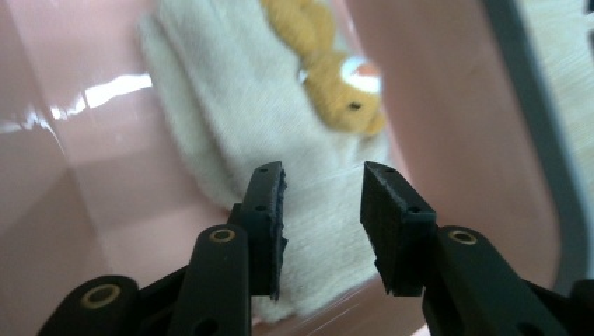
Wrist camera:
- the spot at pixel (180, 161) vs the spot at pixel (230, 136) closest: the spot at pixel (230, 136)
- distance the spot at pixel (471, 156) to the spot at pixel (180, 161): 15.0 centimetres
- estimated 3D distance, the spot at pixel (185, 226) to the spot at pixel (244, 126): 7.8 centimetres
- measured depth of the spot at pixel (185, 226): 15.2 centimetres
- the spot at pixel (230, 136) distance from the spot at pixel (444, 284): 7.1 centimetres
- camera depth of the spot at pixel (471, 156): 15.7 centimetres
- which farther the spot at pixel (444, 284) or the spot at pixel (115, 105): the spot at pixel (115, 105)
